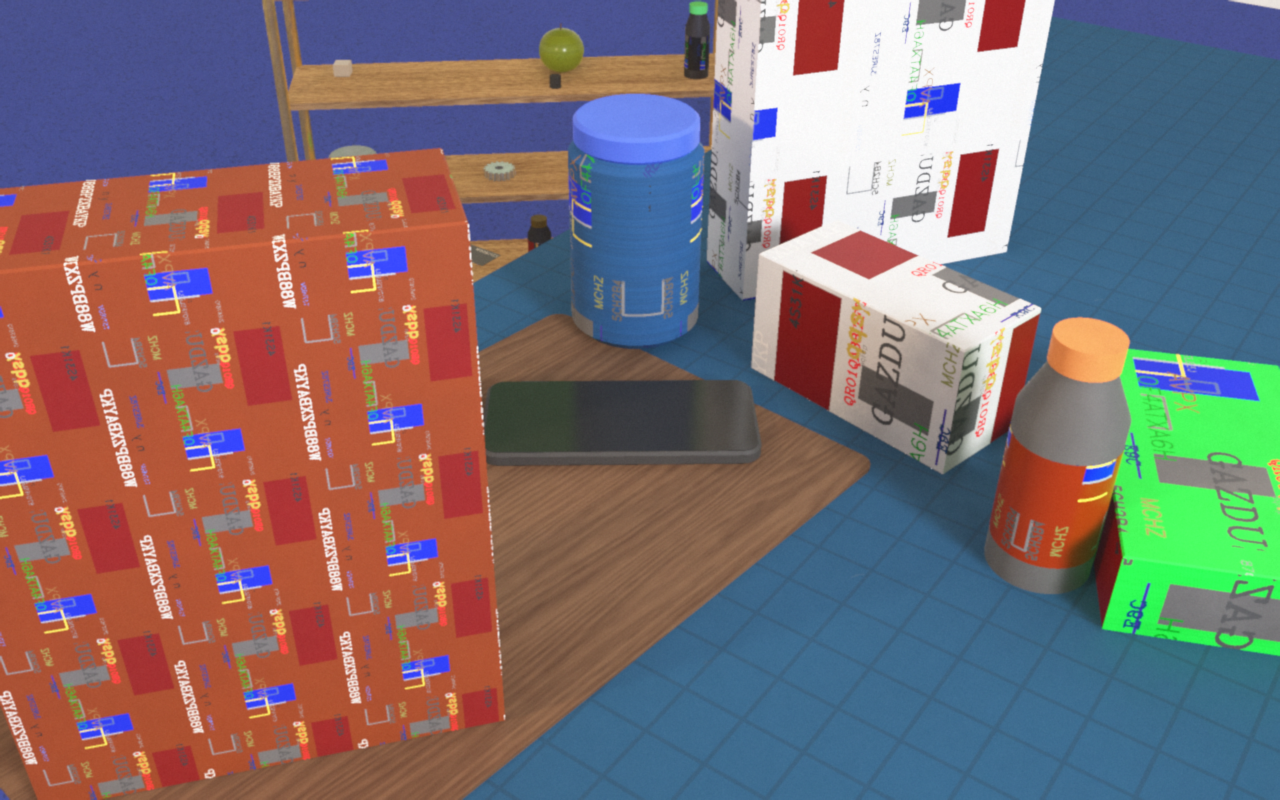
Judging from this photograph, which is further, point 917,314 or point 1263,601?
point 917,314

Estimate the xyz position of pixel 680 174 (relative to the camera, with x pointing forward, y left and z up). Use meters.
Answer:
(0.667, -0.022, 0.120)

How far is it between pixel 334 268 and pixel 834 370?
1.153 ft

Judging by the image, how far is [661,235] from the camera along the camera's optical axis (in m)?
0.681

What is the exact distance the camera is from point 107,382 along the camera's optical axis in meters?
0.369

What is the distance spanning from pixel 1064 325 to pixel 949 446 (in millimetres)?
119

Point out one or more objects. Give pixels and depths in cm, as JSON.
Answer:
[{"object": "bottle", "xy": [1061, 461], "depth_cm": 51.9}, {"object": "box", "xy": [892, 342], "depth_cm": 62.2}]

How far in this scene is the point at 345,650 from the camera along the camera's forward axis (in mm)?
449

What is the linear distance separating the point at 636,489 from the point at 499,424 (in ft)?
0.274

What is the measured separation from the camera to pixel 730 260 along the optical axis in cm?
78.2

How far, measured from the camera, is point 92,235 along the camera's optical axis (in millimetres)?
361

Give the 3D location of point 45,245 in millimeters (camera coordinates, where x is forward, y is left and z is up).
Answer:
(356, 169, 44)

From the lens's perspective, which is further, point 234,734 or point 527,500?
point 527,500

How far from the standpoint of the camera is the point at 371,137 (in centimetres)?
334.4

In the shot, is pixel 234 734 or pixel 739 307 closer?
pixel 234 734

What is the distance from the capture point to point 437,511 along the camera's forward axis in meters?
0.426

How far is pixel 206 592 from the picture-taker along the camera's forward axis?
1.376ft

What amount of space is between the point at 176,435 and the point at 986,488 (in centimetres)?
39.5
